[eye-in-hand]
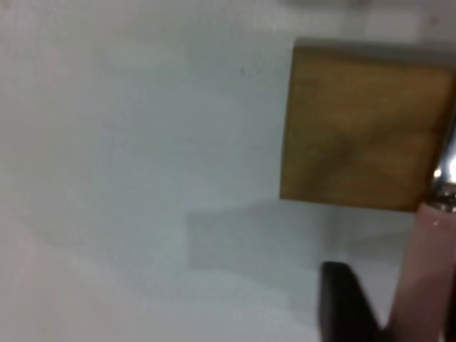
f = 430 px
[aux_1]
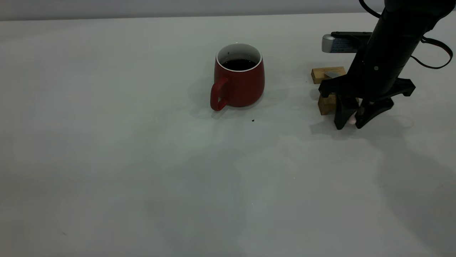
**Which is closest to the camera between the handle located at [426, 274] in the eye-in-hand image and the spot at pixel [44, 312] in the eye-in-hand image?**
handle located at [426, 274] in the eye-in-hand image

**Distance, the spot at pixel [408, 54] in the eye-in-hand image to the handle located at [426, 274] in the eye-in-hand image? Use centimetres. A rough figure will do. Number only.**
6

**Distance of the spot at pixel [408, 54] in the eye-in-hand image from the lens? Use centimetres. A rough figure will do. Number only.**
12

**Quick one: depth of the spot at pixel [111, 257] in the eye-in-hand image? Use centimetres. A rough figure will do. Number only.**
17

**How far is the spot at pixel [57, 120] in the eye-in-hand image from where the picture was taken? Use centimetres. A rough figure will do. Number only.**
16

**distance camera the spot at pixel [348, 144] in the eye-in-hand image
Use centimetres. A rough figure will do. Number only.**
12

